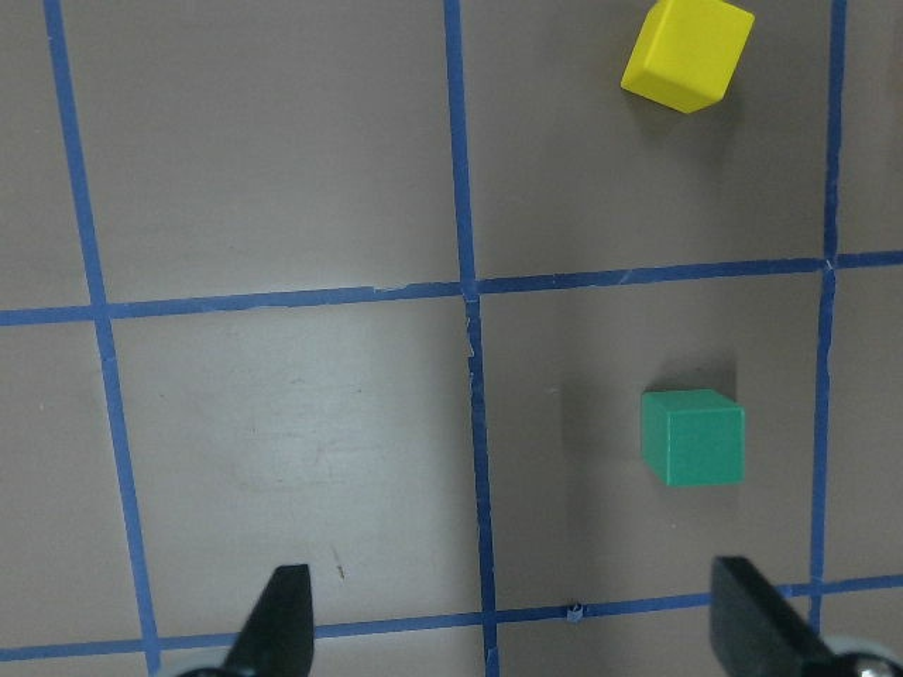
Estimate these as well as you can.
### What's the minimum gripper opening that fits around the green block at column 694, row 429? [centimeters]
6.3 centimeters.

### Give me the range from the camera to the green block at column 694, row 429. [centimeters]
40.3 centimeters.

